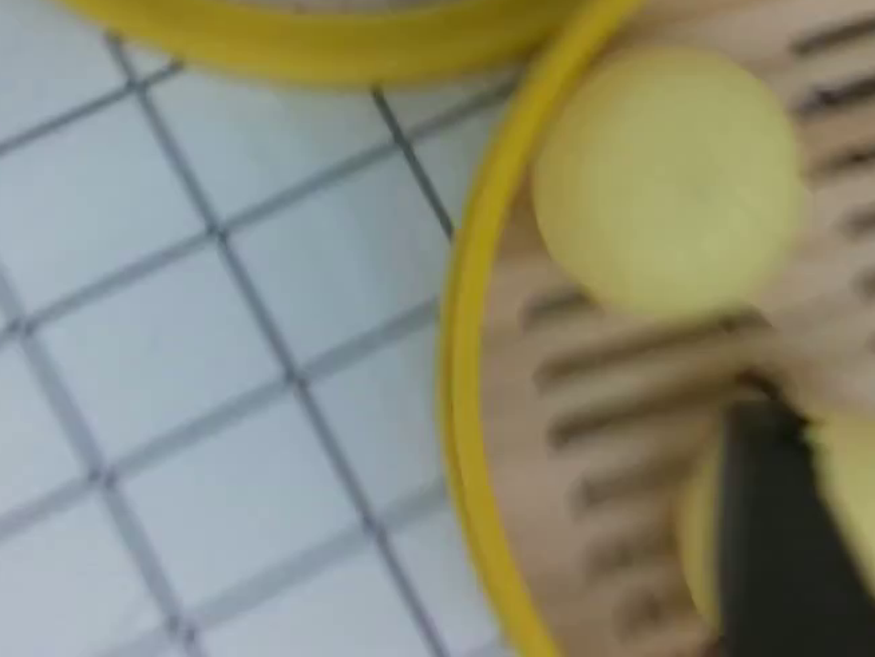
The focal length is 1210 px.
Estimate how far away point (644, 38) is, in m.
0.258
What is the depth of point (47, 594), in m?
0.273
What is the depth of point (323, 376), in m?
0.281
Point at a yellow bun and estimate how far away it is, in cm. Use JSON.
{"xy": [668, 166], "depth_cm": 23.7}
